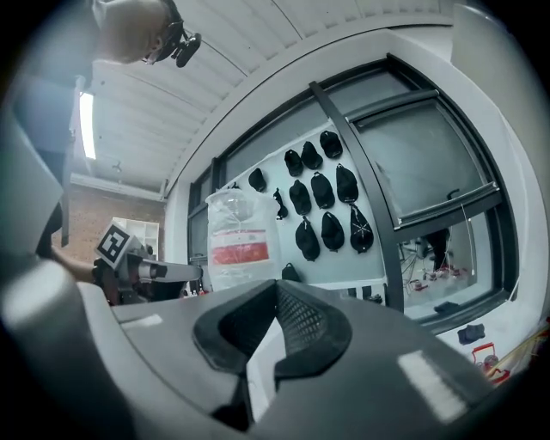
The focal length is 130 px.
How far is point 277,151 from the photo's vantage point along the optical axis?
1187mm

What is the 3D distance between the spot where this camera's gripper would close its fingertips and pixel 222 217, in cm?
35.3

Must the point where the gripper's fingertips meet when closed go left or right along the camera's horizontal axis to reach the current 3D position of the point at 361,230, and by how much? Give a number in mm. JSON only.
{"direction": "right", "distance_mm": 476}

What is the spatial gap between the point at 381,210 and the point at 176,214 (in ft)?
9.016

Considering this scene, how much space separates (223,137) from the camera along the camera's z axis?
1532 mm

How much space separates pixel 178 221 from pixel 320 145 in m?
2.432

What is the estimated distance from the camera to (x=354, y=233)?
70.0cm

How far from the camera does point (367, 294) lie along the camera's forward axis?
68.4 cm

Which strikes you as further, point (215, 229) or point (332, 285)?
point (332, 285)

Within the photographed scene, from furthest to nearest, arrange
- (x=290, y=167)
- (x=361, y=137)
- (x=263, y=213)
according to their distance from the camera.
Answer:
(x=290, y=167) → (x=361, y=137) → (x=263, y=213)

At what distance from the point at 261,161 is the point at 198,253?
1.623 metres

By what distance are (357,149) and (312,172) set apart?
0.363 metres

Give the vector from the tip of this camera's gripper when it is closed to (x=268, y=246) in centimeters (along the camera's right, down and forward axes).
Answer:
(-2.5, 4.0, 32.0)

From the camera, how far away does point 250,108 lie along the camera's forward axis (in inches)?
47.92

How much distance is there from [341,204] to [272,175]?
67.5cm

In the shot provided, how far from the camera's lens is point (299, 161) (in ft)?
3.284

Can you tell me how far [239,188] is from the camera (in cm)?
145.2

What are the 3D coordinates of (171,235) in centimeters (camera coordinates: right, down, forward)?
(-189.5, 31.3, 193.5)

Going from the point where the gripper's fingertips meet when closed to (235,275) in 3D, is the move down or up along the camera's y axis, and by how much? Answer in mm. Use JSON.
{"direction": "down", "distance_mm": 118}

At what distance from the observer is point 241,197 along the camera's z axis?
417 millimetres

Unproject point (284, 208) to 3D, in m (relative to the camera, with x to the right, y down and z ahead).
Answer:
(0.046, -0.080, 1.058)

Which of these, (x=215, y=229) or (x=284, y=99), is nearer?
(x=215, y=229)

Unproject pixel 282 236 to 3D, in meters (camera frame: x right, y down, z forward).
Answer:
(0.032, 0.149, 1.046)

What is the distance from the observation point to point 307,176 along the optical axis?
984 mm

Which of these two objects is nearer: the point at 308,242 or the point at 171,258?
the point at 308,242

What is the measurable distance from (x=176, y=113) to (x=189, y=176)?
3.888ft

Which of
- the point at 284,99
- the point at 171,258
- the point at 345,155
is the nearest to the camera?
the point at 345,155
